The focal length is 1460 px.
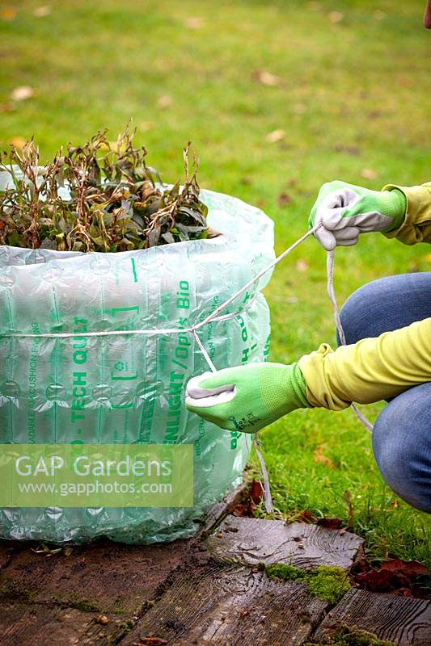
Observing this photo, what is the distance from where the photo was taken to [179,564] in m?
3.15

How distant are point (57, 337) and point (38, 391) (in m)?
0.13

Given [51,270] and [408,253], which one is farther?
[408,253]

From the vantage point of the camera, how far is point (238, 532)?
3.39 metres

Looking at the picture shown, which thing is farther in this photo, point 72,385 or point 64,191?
point 64,191

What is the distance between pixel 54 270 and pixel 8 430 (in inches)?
15.4

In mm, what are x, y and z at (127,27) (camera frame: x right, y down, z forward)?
(-674, -2262, 11135)

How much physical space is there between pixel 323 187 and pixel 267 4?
993cm

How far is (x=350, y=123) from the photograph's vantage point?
8.99m

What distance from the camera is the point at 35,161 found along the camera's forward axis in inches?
124

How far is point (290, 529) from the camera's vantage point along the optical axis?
343cm

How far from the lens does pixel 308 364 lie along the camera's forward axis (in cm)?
274

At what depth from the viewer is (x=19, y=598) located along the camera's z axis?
2902 millimetres

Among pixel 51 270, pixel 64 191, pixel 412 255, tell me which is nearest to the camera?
pixel 51 270

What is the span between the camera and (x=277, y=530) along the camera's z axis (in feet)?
11.2

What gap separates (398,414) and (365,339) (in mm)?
154

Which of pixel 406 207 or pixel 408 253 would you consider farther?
pixel 408 253

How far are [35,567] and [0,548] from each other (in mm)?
149

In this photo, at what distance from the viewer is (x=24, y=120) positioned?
8003 millimetres

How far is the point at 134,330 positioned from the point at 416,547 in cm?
89

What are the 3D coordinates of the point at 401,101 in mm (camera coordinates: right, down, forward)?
(1238, -1478, 9687)

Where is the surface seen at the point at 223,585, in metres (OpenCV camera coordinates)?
(0.02, 0.55, 3.03)

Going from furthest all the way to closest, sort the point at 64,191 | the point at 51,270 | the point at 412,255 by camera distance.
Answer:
the point at 412,255 → the point at 64,191 → the point at 51,270
